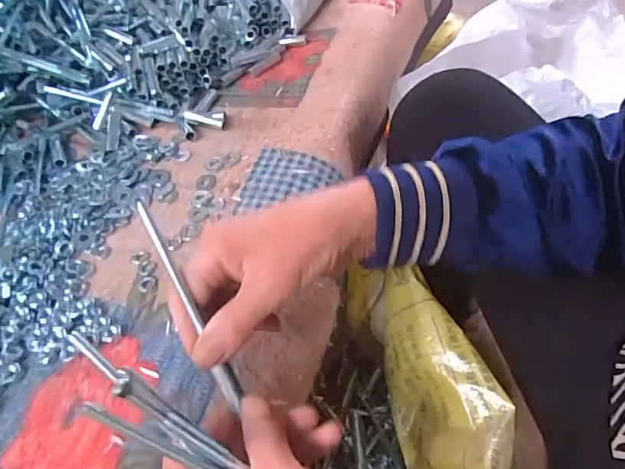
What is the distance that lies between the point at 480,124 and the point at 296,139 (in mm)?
190

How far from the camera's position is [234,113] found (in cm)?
52.3

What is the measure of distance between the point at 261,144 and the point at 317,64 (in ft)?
0.479

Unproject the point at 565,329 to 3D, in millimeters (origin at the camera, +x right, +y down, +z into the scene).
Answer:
(228, 86, 442)

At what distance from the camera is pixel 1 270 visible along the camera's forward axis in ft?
1.267

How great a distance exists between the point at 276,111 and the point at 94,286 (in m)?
0.248

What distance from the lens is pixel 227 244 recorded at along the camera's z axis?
0.281m

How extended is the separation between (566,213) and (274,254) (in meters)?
0.189

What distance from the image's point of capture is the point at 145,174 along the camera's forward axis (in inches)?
18.39

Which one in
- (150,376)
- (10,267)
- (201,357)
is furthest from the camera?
(10,267)

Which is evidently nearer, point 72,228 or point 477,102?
point 72,228

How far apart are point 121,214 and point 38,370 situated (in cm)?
15.1

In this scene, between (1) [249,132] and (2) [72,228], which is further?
(1) [249,132]

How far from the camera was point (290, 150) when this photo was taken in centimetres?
45.9

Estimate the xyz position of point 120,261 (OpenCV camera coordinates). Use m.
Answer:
(-0.160, 0.023, 0.408)

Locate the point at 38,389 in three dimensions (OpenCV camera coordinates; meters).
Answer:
(-0.187, 0.106, 0.334)

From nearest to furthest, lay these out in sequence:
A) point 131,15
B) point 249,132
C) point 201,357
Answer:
1. point 201,357
2. point 249,132
3. point 131,15

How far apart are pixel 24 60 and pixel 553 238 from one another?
0.531 m

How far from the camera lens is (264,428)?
25.6 centimetres

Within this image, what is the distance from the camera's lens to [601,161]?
0.297 metres

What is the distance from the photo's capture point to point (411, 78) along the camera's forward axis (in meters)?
0.630

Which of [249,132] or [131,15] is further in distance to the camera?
[131,15]

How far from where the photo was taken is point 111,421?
0.746 ft
